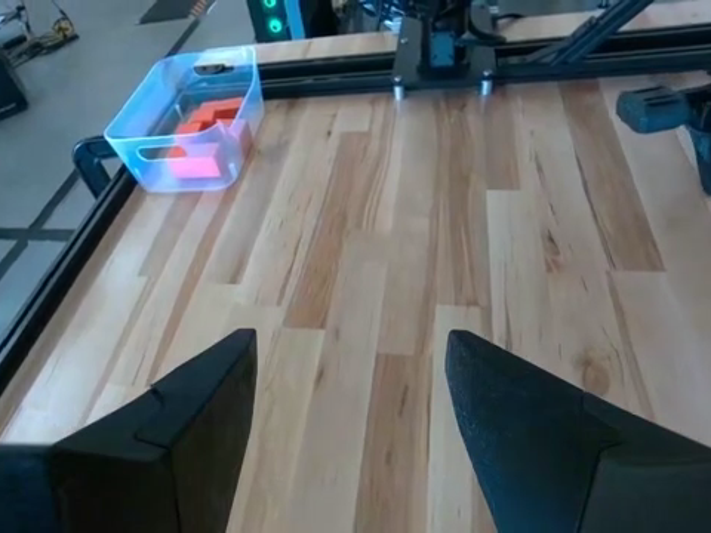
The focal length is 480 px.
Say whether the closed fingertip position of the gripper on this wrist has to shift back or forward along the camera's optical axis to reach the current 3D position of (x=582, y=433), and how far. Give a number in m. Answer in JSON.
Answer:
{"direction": "back", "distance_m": 0.044}

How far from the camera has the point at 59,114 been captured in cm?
275.0

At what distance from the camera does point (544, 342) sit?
1.211ft

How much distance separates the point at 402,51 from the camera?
2.143ft

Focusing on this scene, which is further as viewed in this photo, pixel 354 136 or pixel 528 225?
pixel 354 136

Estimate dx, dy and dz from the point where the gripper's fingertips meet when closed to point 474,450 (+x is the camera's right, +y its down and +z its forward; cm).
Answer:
(2.2, 1.6, -1.4)

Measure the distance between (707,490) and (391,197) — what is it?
18.08 inches

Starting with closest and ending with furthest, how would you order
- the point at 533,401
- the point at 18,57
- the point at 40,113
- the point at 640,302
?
the point at 533,401 → the point at 640,302 → the point at 40,113 → the point at 18,57

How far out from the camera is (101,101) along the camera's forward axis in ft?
9.173

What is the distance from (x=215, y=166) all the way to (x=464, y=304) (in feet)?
1.009

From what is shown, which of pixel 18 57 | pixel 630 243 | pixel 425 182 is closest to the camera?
pixel 630 243

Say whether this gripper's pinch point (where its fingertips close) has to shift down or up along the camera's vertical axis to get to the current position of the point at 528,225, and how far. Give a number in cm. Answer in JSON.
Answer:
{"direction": "up", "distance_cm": 5.7}

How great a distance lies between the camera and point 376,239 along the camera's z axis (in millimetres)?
462

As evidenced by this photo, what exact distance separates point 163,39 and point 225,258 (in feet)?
11.432

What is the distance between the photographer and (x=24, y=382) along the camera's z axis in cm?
39.6

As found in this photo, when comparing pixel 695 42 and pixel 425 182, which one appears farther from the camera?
pixel 695 42

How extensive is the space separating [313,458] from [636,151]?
1.407 feet

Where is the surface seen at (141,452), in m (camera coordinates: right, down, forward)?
(-0.025, 0.022, 0.054)

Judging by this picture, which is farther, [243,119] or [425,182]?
[243,119]

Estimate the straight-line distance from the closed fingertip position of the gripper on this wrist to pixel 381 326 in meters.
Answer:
0.287

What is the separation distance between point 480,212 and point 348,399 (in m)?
0.225

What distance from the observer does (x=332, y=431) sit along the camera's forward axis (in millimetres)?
340

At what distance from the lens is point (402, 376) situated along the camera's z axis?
36.3 centimetres

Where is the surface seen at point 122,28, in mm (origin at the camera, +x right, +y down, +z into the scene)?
(-1808, -1843, 3568)

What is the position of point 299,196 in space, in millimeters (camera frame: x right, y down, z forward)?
(-61, -76, 520)

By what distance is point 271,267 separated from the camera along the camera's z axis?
45.5 cm

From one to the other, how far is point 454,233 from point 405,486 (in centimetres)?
23.2
